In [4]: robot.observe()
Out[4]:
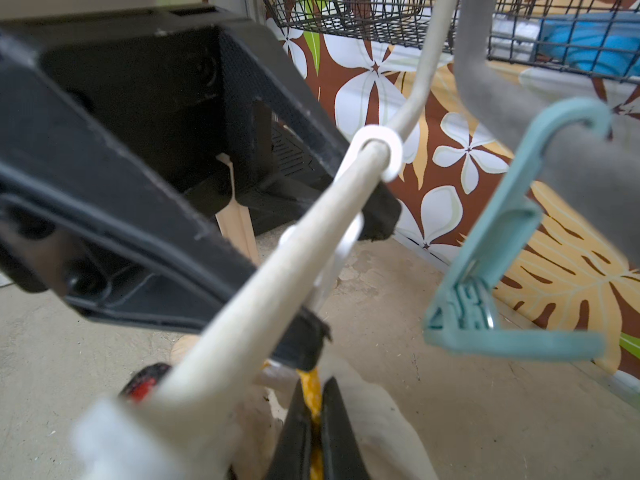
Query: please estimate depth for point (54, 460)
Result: It's roughly 10.0in from the lens.
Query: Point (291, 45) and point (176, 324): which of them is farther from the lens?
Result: That's point (291, 45).
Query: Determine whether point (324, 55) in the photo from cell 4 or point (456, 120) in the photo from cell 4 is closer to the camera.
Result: Point (456, 120) in the photo from cell 4 is nearer the lens.
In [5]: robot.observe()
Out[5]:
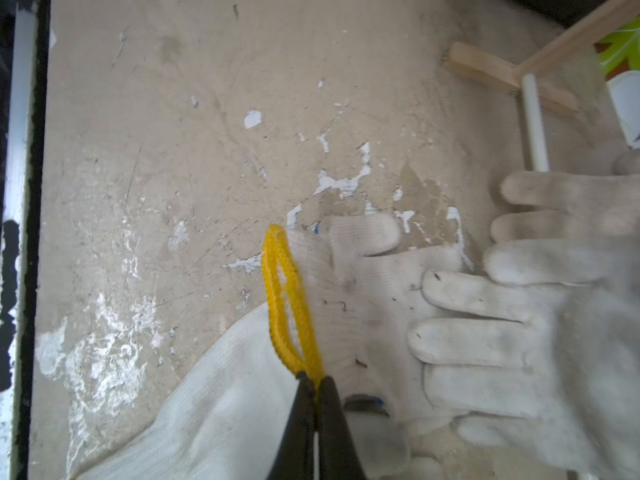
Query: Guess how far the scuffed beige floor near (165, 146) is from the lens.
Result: About 7.2in.
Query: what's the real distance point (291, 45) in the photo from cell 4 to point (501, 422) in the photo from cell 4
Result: Just about 24.5in.
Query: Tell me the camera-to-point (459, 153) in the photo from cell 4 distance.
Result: 14.0in.
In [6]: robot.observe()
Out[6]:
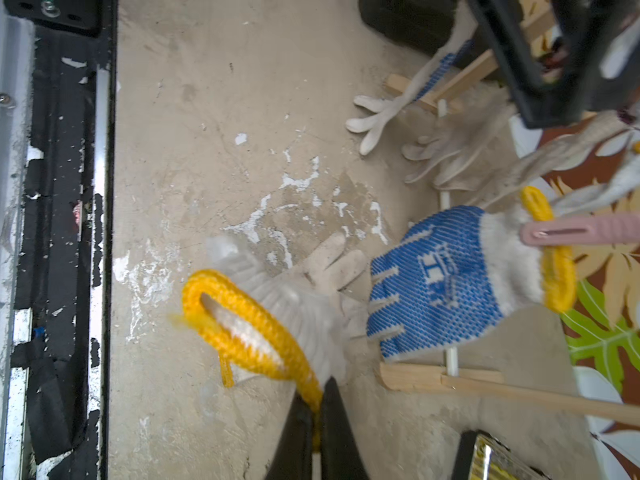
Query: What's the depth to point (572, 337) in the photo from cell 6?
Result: It's 21.3in away.
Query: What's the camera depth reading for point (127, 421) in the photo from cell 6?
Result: That's 9.1in.
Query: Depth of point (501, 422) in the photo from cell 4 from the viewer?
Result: It's roughly 10.8in from the lens.
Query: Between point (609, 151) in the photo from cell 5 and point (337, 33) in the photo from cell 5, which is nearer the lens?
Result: Point (337, 33) in the photo from cell 5 is closer to the camera.
